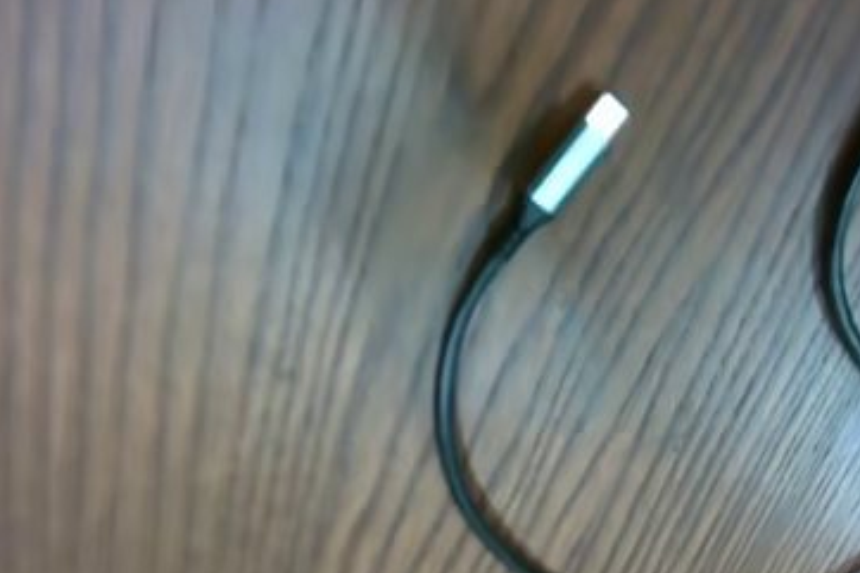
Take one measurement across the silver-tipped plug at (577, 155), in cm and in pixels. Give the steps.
True size ~ 2.9 cm
Endpoints: (538, 208), (618, 102)
Apparent size = sqrt((618 - 538)**2 + (208 - 102)**2) = 133 px
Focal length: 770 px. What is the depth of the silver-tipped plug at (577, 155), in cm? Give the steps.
Depth = focal length * true size / apparent size = 770 * 2.9 / 133 = 16.8 cm
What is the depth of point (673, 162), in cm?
17.5
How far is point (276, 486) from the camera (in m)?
0.211
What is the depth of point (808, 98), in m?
0.169
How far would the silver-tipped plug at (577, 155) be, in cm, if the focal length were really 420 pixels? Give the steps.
Depth = focal length * true size / apparent size = 420 * 2.9 / 133 = 9.2 cm
